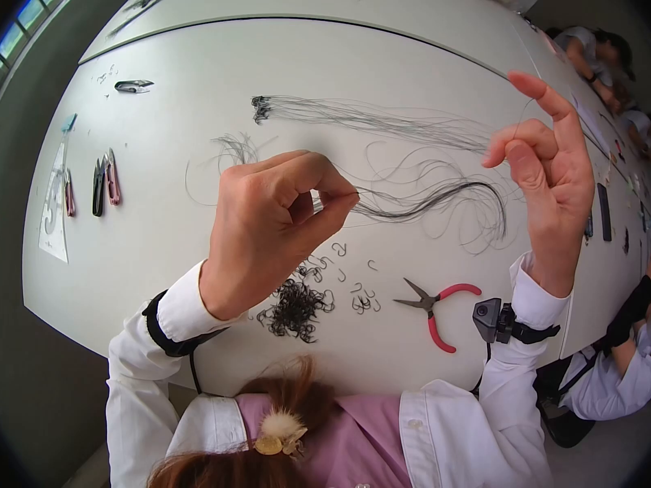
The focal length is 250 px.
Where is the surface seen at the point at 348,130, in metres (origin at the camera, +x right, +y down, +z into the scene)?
(0.029, -0.144, 0.295)

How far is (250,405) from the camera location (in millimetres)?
207

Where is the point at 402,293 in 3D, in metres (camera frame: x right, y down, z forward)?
(0.092, 0.059, 0.287)

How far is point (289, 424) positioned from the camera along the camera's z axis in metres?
0.155

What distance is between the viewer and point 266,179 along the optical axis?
116mm

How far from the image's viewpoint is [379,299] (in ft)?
0.935

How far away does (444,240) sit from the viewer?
0.976 ft

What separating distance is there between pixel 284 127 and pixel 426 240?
8.90 inches

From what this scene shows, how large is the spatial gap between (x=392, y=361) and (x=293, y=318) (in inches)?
5.33

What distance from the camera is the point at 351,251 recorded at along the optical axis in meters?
0.284

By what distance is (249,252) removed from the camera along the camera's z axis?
0.129 metres

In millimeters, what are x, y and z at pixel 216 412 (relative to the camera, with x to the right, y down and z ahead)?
(-108, 167, 190)

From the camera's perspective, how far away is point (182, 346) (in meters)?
0.177

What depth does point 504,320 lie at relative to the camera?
0.205 meters

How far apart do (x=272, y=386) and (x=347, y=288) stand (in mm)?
138
